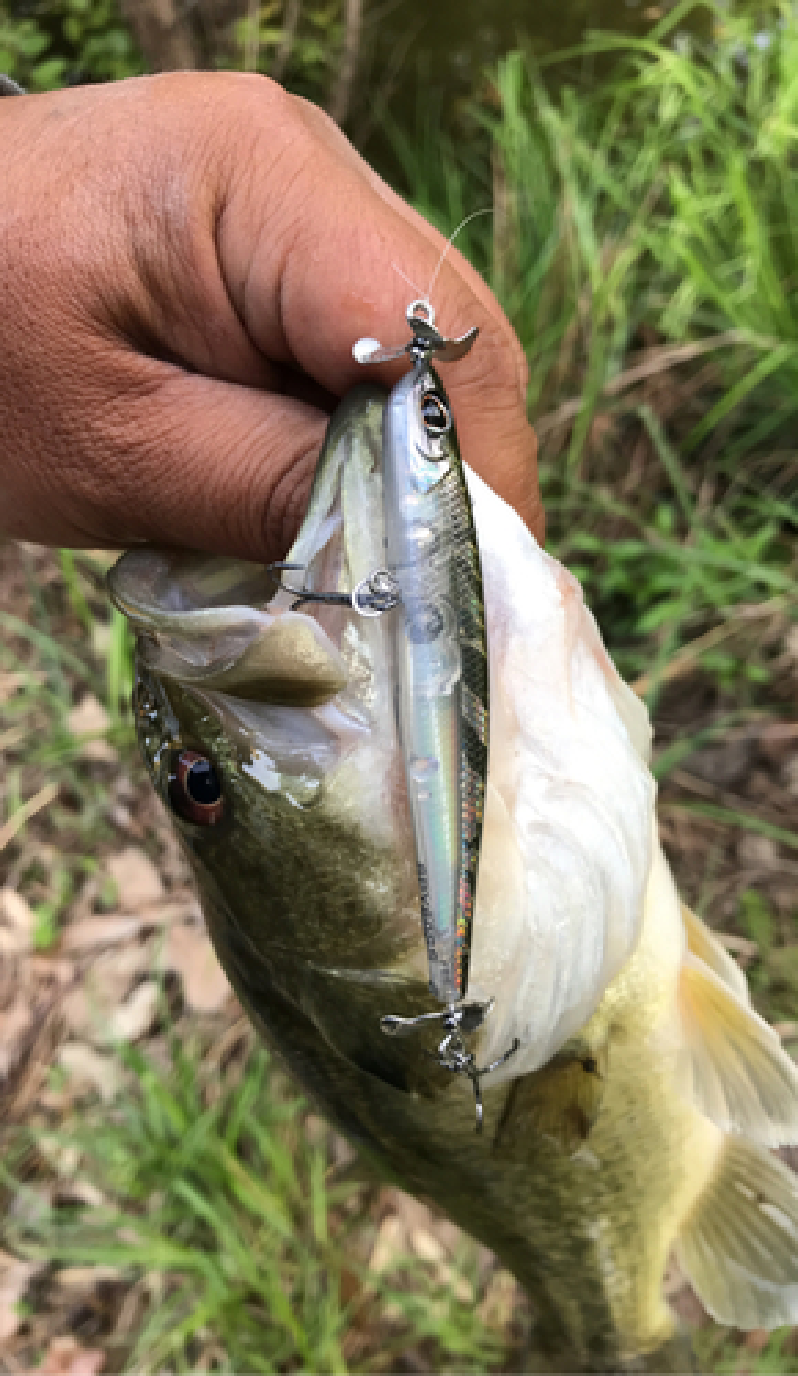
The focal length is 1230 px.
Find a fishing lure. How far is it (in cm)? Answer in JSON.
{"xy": [433, 672], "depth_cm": 16.2}
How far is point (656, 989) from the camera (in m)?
0.224
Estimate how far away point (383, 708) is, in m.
0.170
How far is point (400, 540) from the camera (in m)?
0.160
